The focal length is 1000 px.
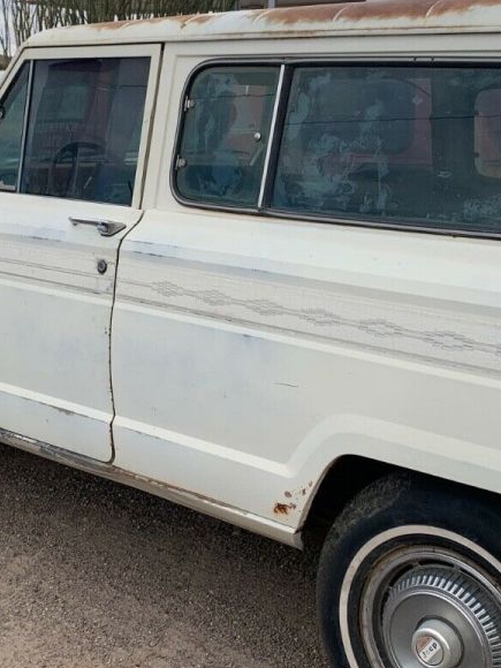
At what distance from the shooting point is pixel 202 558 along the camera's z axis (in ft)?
12.7

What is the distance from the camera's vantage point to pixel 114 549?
3905 mm

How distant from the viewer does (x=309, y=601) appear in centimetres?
360

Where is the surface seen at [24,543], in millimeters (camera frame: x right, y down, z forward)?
(-896, 830, 3944)

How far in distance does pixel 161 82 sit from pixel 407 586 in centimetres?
174

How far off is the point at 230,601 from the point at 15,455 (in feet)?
5.50

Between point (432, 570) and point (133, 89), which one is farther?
point (133, 89)

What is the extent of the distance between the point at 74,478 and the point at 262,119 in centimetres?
218

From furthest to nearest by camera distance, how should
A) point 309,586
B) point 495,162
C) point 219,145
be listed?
point 309,586 → point 219,145 → point 495,162

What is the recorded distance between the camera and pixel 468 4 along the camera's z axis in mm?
2590

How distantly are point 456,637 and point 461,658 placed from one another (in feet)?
0.19

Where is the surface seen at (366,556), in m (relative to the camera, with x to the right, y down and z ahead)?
(0.31, 0.60, 2.70)

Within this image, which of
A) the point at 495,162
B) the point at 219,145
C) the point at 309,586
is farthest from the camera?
the point at 309,586

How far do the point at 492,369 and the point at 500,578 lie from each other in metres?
0.55

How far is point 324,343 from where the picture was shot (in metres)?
2.65

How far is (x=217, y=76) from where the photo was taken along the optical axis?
10.2 feet

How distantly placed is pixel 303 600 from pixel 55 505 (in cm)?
125

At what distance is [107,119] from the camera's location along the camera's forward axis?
3416 millimetres

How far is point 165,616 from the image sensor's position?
3.45m

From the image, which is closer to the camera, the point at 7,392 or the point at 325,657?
the point at 325,657

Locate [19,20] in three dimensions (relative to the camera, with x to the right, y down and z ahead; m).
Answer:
(-2.93, -3.97, 12.70)

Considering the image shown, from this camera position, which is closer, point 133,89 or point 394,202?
point 394,202

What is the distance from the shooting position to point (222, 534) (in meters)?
4.06
